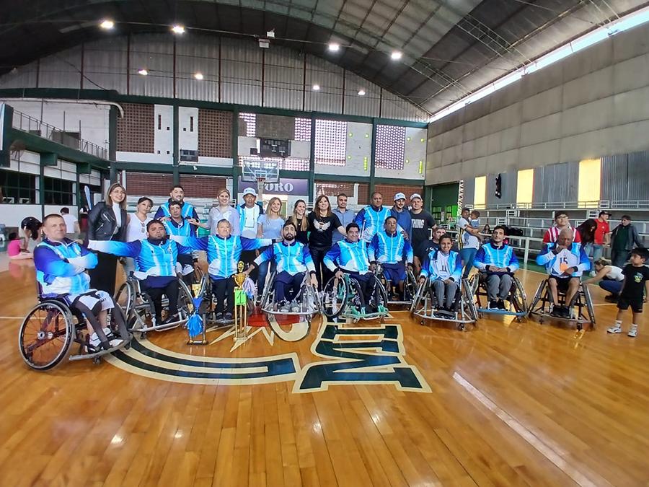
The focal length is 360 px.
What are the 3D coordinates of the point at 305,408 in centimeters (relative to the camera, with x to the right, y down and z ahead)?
(-11, 94, 207)

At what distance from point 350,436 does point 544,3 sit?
1205 centimetres

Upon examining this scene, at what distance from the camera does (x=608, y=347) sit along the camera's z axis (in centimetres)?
326

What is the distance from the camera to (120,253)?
3.03 m

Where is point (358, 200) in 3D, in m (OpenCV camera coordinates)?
(1.73, -2.14, 18.39)

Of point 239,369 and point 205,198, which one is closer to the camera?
point 239,369

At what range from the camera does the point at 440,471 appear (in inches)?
62.2

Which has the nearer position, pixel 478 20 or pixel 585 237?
pixel 585 237

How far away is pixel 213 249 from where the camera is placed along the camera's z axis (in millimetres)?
3531

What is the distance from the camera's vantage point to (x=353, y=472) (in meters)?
1.56

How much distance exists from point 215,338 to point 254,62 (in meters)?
16.5

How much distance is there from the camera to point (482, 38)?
1198cm

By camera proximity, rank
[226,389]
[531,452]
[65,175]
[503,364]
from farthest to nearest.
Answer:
[65,175]
[503,364]
[226,389]
[531,452]

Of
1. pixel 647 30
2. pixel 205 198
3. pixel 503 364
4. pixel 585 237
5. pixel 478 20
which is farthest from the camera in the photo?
pixel 205 198

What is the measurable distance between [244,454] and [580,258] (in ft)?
12.7

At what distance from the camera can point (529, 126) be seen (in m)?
12.3

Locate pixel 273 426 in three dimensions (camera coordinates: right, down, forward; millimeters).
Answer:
(-263, 946, 1885)

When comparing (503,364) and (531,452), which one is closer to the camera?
(531,452)

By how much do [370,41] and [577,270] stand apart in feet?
45.8

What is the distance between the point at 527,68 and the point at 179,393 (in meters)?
14.5

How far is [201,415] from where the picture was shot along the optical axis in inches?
77.9

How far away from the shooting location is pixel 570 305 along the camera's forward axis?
3.87 meters

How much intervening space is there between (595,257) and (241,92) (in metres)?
15.0
